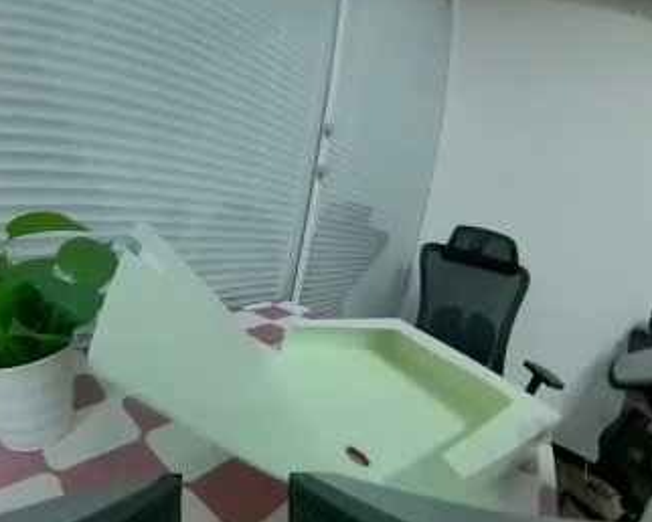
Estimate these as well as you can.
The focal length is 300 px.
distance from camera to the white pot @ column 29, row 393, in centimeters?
About 14.3 centimeters

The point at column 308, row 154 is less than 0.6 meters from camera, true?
No

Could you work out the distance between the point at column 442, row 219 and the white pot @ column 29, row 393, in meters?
About 1.827 meters

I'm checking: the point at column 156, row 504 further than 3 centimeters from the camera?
Yes

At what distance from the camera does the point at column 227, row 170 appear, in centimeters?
About 57.2 centimeters

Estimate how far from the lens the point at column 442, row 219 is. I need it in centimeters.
About 172.6 centimeters

